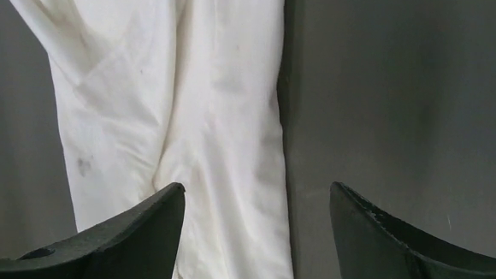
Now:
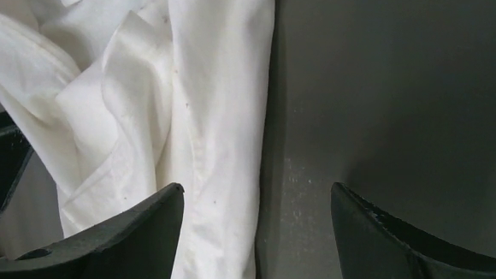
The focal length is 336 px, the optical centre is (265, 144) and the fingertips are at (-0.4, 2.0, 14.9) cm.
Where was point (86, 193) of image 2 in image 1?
[98, 77]
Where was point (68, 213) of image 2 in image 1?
[78, 97]
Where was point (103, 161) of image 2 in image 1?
[116, 46]
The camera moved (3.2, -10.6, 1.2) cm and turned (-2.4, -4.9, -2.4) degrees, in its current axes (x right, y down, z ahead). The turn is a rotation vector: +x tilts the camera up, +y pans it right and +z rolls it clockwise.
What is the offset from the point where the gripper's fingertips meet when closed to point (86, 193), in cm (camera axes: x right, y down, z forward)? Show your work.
Same point in image 1: (98, 77)
Lens distortion: small
With the camera's turn undone = (98, 77) rotated by (2.4, 4.9, 2.4) degrees = (134, 59)
Disparity in y = 59 - 193 = -134 px
Pixels from centre = 59 - 144 = -85 px
Depth = (focal length × move down - pixels from centre × move ahead) / disparity = (336 × (-10.6) - (-85) × 1.2) / (-134) = (-3561.6 - (-102)) / (-134) = -3459.6 / (-134) = 25.8 cm
Right of the camera = (x - centre x) × depth / focal length = (86 - 265) × 25.8 / 336 = -13.7 cm
Down from the camera = (y - centre y) × depth / focal length = (193 - 144) × 25.8 / 336 = 3.8 cm
Offset = (right, down, depth) - fingertips = (-13.7, 3.8, 25.8) - (-0.4, 2.0, 14.9) = (-13.3, 1.8, 10.9) cm
Is that point where the fingertips would close? no
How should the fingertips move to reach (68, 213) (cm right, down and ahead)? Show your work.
Same point in image 1: (78, 97)
Lens distortion: small
With the camera's turn undone = (78, 97) rotated by (2.4, 4.9, 2.4) degrees = (115, 78)
Disparity in y = 78 - 213 = -135 px
Pixels from centre = 78 - 144 = -66 px
Depth = (focal length × move down - pixels from centre × move ahead) / disparity = (336 × (-10.6) - (-66) × 1.2) / (-135) = (-3561.6 - (-79.2)) / (-135) = -3482.4 / (-135) = 25.8 cm
Right of the camera = (x - centre x) × depth / focal length = (68 - 265) × 25.8 / 336 = -15.1 cm
Down from the camera = (y - centre y) × depth / focal length = (213 - 144) × 25.8 / 336 = 5.3 cm
Offset = (right, down, depth) - fingertips = (-15.1, 5.3, 25.8) - (-0.4, 2.0, 14.9) = (-14.7, 3.3, 10.9) cm
Is that point where the fingertips would close? no
